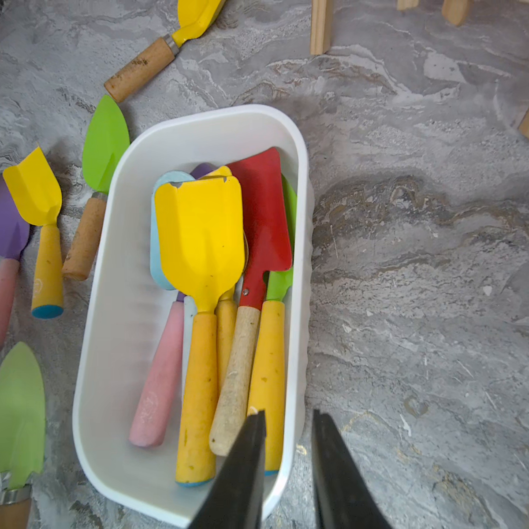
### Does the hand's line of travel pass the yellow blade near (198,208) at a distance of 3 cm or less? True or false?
false

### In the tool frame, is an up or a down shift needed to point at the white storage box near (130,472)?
down

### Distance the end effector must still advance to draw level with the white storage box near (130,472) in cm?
5.0

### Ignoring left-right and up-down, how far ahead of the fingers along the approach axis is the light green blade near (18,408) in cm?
9.4

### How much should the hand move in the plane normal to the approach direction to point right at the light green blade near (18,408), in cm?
21.4 left / 11.2 down

